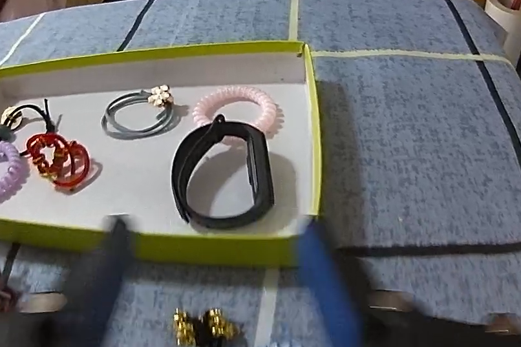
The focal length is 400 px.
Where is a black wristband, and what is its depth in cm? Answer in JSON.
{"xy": [203, 139], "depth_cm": 22.6}
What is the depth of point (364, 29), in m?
0.314
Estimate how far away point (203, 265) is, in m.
0.194
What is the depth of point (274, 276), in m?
0.182
